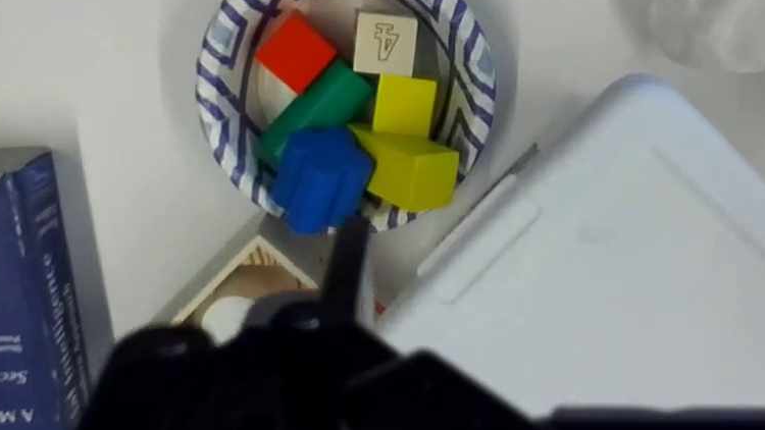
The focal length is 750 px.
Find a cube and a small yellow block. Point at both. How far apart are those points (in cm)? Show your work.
Cube: at (386, 42), depth ≈ 39.6 cm
Small yellow block: at (405, 106), depth ≈ 40.5 cm
Gap across the image ≈ 3.5 cm
Depth gap = 40.5 - 39.6 = 0.9 cm
Straight-line distance = sqrt(gap across the image^2 + depth gap^2) = sqrt(3.5^2 + 0.9^2) = 3.6 cm
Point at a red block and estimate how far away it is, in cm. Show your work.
Position in the image: (296, 50)
Edges: (271, 33), (319, 75)
Apparent span = sqrt((319 - 271)^2 + (75 - 33)^2) = 64 px
Actual span ≈ 3.4 cm
Depth = focal length * actual span / apparent span = 750 * 3.4 / 64 = 39.8 cm
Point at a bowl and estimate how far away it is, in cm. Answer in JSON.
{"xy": [219, 82], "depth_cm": 38.9}
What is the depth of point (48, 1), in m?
0.405
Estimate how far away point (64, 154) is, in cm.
42.8
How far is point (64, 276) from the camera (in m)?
0.419
